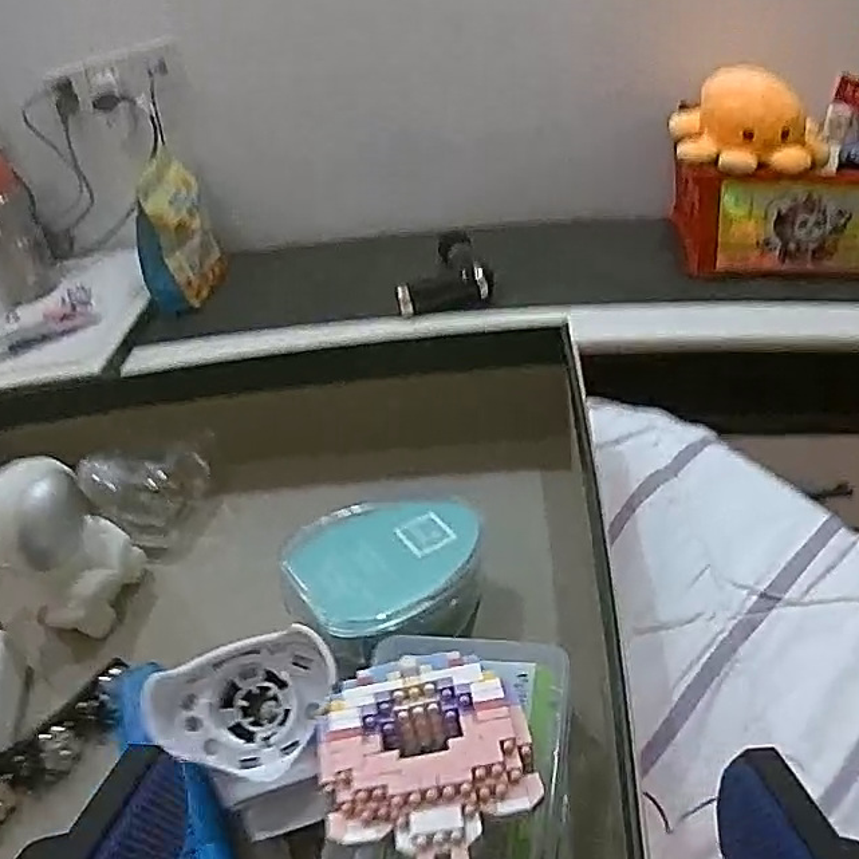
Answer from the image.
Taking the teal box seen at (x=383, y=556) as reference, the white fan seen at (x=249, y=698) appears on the left side in the photo.
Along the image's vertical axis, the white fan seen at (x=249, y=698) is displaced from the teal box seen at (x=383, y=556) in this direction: down.
